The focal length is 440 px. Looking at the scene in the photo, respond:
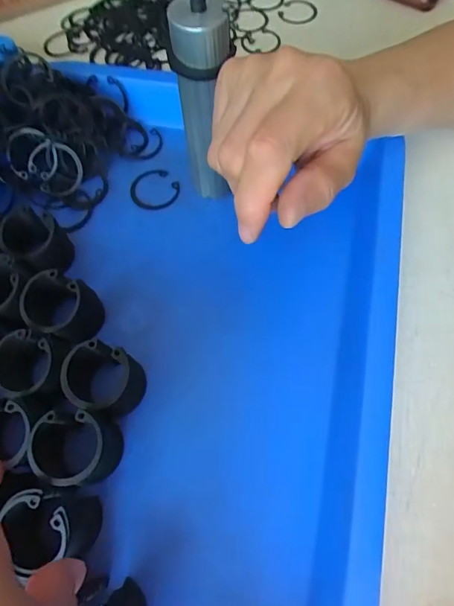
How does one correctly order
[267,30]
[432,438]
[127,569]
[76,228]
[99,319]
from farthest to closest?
[267,30]
[76,228]
[99,319]
[432,438]
[127,569]

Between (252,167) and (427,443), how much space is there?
0.580ft

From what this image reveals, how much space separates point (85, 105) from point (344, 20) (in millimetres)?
268

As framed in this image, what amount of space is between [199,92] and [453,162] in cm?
20.8

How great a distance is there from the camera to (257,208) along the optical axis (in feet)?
0.630

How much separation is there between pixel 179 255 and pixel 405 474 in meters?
0.186

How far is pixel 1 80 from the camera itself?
306 millimetres

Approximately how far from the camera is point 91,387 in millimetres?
258

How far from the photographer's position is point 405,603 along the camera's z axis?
209 mm

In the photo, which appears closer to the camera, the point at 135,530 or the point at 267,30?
the point at 135,530

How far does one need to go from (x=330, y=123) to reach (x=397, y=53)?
14.3 cm

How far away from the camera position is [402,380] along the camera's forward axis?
0.839ft

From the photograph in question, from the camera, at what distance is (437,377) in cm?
25.6

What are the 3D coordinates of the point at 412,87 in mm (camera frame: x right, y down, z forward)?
(111, -129, 264)

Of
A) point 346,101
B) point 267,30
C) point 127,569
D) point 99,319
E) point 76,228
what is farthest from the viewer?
point 267,30

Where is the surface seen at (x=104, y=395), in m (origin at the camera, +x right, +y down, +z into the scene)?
(-0.070, 0.053, 0.252)

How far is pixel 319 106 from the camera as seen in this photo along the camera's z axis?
0.601 feet

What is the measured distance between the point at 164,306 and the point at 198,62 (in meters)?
0.138

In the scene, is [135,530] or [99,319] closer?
[135,530]

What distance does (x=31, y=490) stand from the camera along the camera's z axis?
20.0cm

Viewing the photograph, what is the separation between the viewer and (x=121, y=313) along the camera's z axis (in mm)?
278

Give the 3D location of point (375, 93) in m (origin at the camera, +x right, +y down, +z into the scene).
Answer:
(0.084, -0.119, 0.250)

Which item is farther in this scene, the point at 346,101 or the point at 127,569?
the point at 127,569
